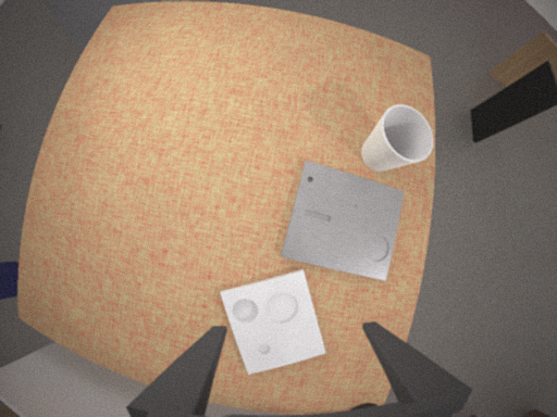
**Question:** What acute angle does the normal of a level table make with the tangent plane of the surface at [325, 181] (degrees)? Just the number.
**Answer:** 90

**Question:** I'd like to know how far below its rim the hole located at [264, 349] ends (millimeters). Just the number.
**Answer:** 6

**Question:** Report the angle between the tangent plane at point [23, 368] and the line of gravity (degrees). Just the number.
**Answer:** 0

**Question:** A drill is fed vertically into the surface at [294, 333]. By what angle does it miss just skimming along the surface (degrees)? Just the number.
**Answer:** 90

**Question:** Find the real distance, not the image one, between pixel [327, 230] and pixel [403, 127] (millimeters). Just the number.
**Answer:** 216

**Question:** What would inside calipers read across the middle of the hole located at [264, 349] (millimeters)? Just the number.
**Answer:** 20

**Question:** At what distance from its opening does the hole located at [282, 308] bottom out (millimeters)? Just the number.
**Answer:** 6

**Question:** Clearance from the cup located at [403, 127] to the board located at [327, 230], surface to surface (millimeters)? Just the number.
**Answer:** 23

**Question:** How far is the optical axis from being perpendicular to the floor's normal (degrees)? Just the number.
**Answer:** 83

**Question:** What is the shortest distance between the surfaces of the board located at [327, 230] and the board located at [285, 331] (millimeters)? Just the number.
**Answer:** 13

